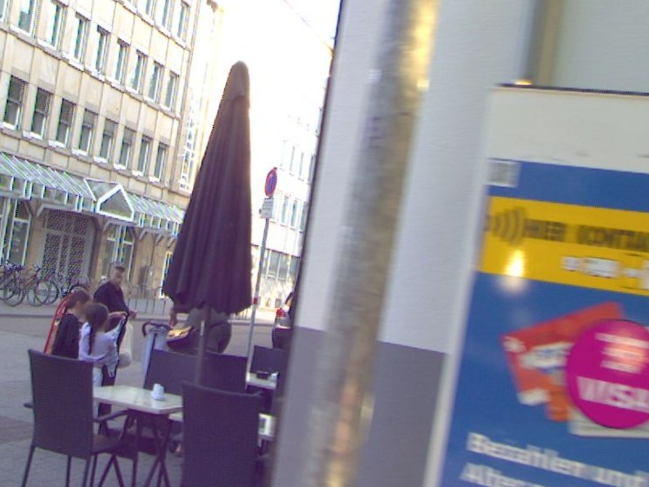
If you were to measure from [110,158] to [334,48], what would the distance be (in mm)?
32054

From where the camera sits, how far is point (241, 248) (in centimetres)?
516

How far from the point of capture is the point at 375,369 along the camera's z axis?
11351mm

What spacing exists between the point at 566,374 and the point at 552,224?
0.92 ft

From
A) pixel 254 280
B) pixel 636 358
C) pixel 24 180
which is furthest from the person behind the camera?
pixel 24 180

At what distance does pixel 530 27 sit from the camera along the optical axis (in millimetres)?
2333

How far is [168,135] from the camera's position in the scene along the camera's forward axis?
122ft

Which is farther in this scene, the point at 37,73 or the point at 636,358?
the point at 37,73

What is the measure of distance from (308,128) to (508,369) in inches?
2089

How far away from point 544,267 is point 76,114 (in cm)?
3065

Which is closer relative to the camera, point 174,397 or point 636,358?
point 636,358

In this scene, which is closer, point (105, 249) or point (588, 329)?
point (588, 329)

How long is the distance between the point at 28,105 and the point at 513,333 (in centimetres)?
2834

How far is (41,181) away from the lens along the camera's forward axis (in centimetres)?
2736

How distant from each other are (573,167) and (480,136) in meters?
0.61

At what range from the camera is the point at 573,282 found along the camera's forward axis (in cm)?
175

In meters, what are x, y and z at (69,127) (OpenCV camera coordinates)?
(-9.28, -4.08, 30.44)

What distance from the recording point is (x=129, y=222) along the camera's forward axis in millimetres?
31537

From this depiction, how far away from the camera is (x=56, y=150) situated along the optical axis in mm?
29463

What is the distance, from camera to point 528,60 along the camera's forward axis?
89.4 inches

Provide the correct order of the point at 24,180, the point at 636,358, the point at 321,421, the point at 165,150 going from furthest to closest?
the point at 165,150
the point at 24,180
the point at 321,421
the point at 636,358

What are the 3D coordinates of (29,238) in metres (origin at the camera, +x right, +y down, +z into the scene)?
(-10.31, -0.19, 28.86)

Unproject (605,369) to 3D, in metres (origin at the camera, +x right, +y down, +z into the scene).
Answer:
(0.53, 0.23, 1.73)
